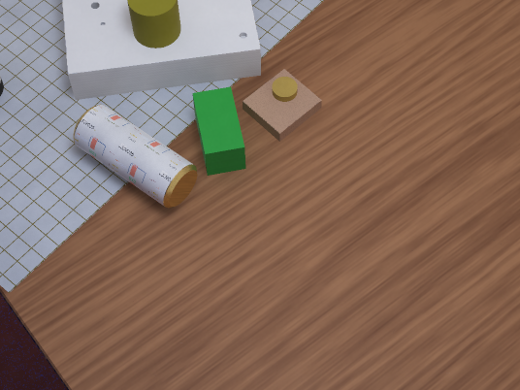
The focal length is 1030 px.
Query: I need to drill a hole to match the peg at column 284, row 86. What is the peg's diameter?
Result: Roughly 28 millimeters.
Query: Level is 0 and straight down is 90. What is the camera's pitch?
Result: Roughly 60 deg.
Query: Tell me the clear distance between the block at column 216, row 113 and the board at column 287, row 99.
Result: Roughly 12 millimeters.
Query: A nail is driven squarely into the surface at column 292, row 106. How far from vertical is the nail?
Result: Roughly 1 deg.
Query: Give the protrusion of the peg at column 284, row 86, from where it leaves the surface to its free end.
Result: Roughly 9 millimeters.
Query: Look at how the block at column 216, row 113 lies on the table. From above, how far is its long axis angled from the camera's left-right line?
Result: Roughly 79 deg.
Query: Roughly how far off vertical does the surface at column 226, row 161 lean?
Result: Roughly 0 deg.
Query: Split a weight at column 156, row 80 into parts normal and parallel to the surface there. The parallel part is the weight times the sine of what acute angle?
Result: Roughly 90 deg.
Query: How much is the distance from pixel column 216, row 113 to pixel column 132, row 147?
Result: Roughly 99 millimeters.
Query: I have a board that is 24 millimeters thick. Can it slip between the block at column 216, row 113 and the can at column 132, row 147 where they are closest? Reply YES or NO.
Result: NO.
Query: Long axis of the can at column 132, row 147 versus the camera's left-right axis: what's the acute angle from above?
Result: Roughly 37 deg.
